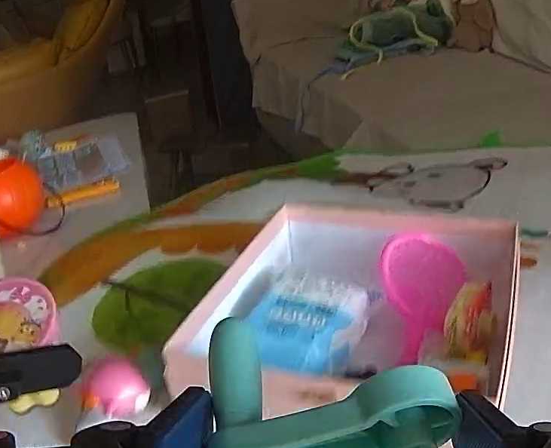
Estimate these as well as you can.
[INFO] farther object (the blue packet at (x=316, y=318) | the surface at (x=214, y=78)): The surface at (x=214, y=78)
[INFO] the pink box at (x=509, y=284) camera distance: 0.3 metres
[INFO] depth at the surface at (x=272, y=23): 2.1 metres
